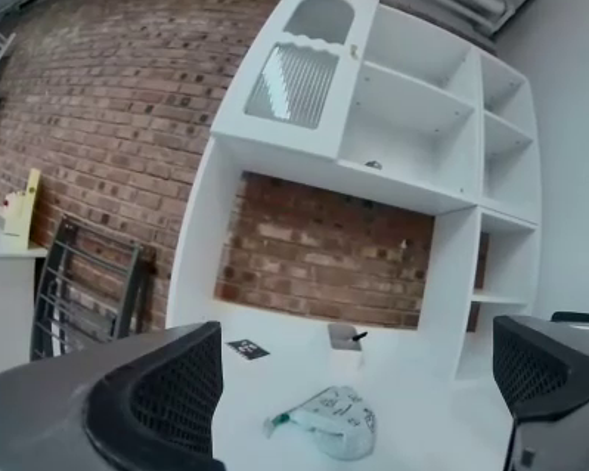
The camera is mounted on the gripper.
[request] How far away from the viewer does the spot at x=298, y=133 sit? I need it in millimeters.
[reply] 472 mm
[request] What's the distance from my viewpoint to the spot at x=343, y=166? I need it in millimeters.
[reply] 481 mm
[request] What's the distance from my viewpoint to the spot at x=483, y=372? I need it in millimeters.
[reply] 465 mm
